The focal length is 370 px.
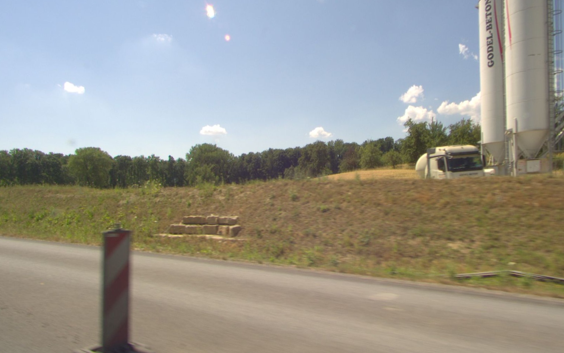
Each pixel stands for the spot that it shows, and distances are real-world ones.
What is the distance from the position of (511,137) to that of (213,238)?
23338 mm

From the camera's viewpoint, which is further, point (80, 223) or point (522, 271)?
point (80, 223)

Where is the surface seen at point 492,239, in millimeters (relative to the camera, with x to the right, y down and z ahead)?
(5650, 1616, 9516)

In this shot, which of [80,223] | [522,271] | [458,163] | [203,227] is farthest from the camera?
[458,163]

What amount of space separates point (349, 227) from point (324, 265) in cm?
194

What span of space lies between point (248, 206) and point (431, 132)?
207 feet

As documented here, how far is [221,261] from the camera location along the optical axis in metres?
9.12

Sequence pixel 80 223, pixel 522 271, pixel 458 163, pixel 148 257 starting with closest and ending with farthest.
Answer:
1. pixel 522 271
2. pixel 148 257
3. pixel 80 223
4. pixel 458 163

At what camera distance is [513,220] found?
990 centimetres

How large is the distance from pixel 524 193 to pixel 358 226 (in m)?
5.03

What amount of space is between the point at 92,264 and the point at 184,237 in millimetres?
6185

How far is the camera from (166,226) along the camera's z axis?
1678cm

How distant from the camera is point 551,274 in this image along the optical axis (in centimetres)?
778

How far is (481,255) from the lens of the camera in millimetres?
9072

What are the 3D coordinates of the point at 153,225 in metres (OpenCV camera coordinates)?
(-5.95, 2.18, 17.19)

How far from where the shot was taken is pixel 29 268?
8.35 metres

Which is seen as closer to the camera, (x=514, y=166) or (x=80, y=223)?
(x=80, y=223)

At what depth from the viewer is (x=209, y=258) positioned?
32.7 feet

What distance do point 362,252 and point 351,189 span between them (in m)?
3.98

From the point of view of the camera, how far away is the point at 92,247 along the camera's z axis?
1208 cm

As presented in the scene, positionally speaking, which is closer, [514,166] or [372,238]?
[372,238]

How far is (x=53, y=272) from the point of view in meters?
7.82

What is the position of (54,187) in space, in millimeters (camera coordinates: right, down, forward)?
(-16867, 807, 28020)
